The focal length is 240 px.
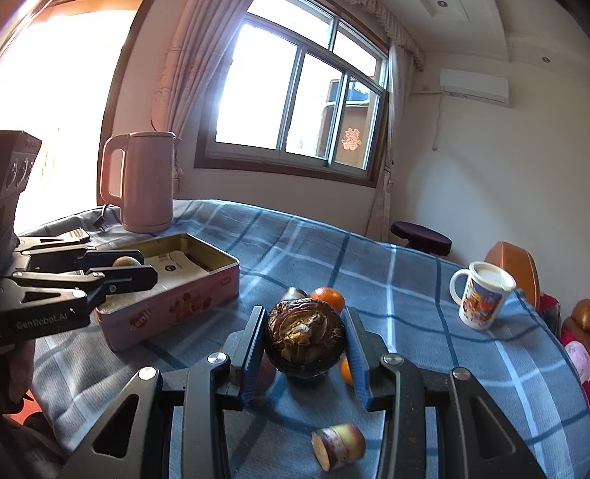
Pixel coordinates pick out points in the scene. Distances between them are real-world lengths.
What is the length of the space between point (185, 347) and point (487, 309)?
1.414 ft

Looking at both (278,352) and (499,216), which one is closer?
(278,352)

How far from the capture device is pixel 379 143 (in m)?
2.192

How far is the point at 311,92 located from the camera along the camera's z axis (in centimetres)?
158.2

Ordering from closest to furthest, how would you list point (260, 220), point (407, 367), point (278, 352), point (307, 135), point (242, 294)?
point (407, 367)
point (278, 352)
point (242, 294)
point (260, 220)
point (307, 135)

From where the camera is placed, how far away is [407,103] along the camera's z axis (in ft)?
7.132

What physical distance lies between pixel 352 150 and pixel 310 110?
0.683m

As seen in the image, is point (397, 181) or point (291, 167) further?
point (397, 181)

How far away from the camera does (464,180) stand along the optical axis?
187.8cm

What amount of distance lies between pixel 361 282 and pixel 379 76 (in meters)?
2.526

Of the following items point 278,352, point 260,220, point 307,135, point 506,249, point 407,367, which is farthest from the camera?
point 307,135

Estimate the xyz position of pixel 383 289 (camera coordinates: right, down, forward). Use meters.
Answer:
(0.156, 0.088, 0.394)

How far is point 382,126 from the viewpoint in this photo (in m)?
2.128

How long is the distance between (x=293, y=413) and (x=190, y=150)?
4.176 ft

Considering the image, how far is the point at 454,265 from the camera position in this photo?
1.385 ft

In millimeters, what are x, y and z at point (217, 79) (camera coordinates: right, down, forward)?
(-428, -884, 1039)

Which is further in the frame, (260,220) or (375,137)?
(375,137)

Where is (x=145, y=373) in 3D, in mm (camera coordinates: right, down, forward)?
(-53, 46, 61)

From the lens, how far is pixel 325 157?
191.1 cm

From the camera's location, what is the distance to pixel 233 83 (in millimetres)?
1186

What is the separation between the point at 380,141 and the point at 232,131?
155.6 centimetres

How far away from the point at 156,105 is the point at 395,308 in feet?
4.054

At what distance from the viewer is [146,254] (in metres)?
0.326
